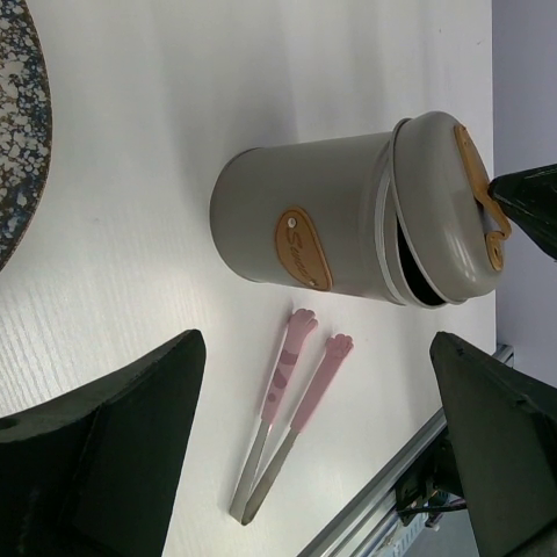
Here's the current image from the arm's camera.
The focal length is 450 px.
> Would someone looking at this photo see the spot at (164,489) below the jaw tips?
yes
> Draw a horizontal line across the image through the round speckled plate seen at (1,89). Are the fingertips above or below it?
below
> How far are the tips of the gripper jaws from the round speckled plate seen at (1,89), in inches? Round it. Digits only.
8
